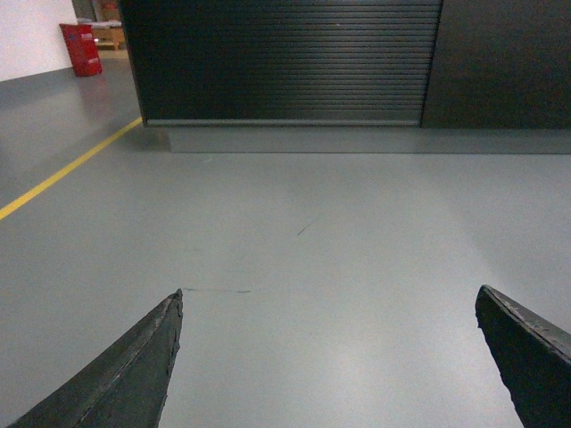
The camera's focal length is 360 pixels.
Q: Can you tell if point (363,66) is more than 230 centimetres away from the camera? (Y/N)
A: N
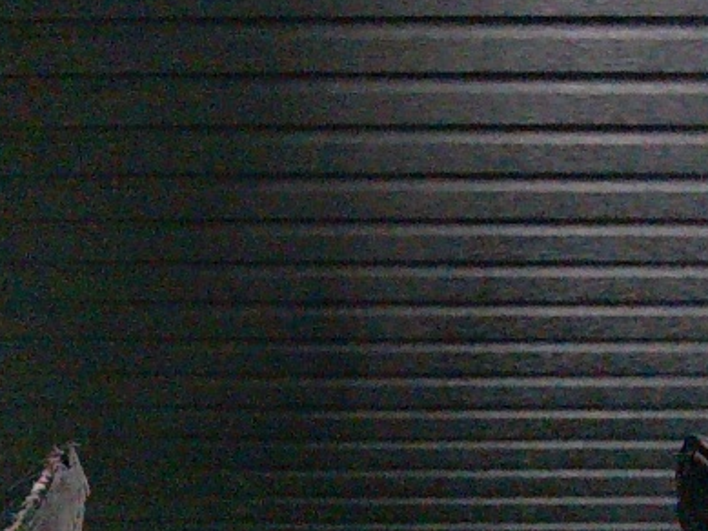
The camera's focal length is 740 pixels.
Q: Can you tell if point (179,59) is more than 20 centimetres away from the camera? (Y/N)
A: Y
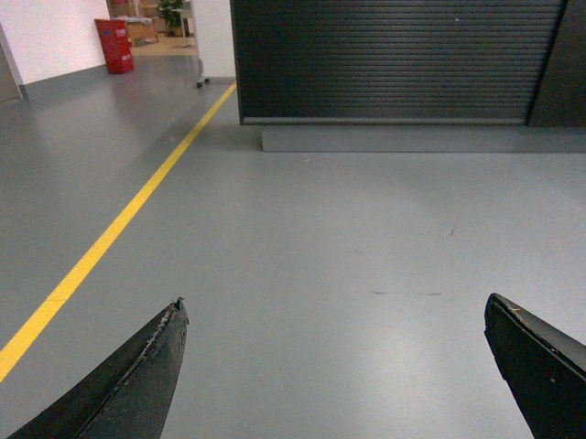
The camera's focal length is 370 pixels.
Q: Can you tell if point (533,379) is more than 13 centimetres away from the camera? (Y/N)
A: N
